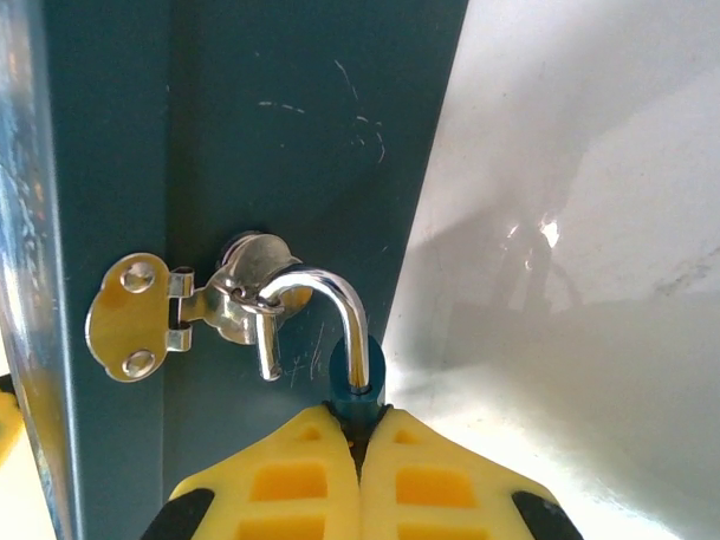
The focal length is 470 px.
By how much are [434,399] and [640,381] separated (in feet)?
0.161

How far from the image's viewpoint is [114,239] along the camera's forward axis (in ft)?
0.222

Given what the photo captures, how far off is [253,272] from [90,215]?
0.027 m

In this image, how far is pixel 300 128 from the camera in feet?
0.270

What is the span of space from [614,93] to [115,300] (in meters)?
0.087

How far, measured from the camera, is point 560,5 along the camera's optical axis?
0.081 m

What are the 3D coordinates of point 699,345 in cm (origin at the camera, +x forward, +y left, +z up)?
(7.3, -5.3, -1.2)

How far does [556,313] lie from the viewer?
9.0cm

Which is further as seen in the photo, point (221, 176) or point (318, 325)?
point (318, 325)

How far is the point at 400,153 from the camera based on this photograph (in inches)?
4.01

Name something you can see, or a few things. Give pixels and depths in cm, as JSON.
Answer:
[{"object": "padlock", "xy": [358, 369], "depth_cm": 8.2}, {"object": "silvery hasp", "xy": [159, 313], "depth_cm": 7.6}, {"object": "thin shackle", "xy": [336, 298], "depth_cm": 7.8}]

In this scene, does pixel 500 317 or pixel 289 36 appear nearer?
pixel 289 36

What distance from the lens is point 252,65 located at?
0.235 ft

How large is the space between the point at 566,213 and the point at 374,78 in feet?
0.144

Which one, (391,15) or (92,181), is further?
(391,15)

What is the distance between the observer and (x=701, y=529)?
76 mm

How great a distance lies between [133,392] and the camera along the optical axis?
0.268ft

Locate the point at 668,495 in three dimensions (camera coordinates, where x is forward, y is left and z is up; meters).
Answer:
(0.079, -0.053, -0.039)
